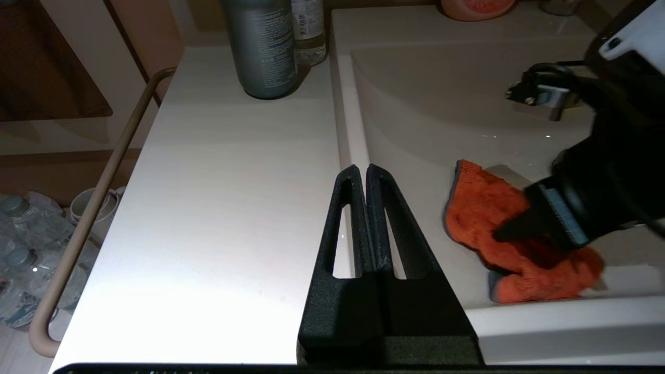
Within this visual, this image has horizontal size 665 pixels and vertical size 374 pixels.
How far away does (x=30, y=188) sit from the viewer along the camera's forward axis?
2.640 ft

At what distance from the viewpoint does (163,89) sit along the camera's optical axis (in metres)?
0.494

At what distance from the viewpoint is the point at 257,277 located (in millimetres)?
270

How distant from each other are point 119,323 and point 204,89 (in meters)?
0.303

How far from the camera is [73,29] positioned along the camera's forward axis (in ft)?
1.560

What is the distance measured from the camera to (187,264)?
27.8cm

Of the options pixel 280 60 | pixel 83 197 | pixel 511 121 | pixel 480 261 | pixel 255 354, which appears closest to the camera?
pixel 255 354

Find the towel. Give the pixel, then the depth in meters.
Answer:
[481, 212], 0.327 meters

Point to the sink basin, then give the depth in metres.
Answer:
(431, 98), 0.440 metres

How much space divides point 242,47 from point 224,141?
104 mm

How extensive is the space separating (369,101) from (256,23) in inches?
6.01

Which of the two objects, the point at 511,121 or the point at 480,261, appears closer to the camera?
the point at 480,261

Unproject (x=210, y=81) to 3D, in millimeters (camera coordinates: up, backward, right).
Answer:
(150, -453, -164)

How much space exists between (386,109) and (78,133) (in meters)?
0.600

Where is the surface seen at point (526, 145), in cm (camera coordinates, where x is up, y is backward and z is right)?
(6.4, -45.1, 26.3)

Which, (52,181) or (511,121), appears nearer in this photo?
(511,121)

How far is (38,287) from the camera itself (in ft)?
1.989

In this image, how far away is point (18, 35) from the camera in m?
0.449

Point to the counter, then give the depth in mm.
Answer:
(223,182), 336 mm

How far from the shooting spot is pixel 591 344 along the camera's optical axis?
0.698ft
